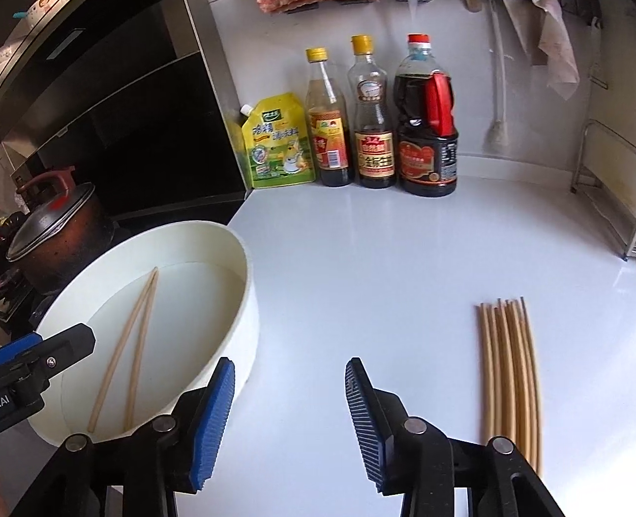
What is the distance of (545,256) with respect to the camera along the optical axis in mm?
322

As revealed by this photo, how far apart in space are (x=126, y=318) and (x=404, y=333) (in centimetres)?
31.7

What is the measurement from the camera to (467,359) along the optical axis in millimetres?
238

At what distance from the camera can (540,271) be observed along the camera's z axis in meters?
0.303

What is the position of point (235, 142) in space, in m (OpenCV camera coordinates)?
(-0.145, -0.216, 0.510)

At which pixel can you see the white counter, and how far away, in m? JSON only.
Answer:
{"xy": [362, 277], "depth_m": 0.341}

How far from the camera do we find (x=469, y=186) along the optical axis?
480 millimetres

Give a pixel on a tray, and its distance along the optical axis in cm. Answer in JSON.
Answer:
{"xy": [136, 336], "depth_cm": 28.3}

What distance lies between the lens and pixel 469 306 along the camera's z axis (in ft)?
0.932

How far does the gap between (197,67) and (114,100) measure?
211mm

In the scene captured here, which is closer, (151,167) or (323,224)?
(323,224)

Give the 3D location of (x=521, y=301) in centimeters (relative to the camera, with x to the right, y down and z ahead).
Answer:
(22.1, 3.7, 27.1)

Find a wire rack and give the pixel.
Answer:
(618, 189)

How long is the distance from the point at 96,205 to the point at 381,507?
1.702ft

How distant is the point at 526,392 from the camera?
0.624 feet

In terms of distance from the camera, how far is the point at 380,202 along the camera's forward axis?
1.536 feet

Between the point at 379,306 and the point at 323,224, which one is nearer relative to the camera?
the point at 379,306

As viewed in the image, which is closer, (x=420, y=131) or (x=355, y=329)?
(x=355, y=329)

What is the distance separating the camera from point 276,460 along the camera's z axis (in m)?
0.193

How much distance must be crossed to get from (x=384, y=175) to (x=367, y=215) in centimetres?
9.7
